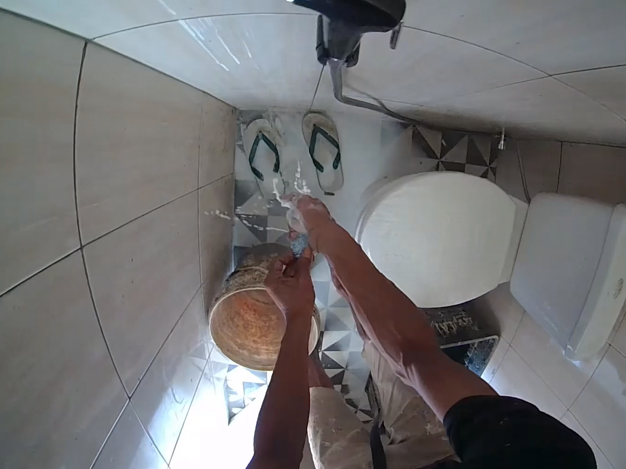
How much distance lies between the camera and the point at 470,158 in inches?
37.61

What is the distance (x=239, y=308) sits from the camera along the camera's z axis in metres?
0.995

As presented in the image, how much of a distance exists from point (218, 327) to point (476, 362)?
3.414 ft

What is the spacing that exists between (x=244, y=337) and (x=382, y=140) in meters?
0.820

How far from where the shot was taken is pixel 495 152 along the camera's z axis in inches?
38.46

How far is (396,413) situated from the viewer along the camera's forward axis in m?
0.502

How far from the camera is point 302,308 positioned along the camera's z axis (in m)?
0.441

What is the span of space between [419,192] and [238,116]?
26.06 inches

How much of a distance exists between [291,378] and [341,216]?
72.5 centimetres

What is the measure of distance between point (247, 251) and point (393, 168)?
61.3 centimetres

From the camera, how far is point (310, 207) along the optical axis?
47.4 centimetres

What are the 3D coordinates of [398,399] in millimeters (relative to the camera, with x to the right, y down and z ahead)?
(181, 356, 516)

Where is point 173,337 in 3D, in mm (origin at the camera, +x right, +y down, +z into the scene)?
(-278, 217, 505)

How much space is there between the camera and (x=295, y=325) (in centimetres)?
43.4

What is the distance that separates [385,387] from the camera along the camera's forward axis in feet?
1.876

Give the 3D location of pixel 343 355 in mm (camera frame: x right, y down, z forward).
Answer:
(143, 562, 1236)

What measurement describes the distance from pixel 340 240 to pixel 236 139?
25.38 inches

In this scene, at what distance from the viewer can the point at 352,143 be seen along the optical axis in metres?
0.947
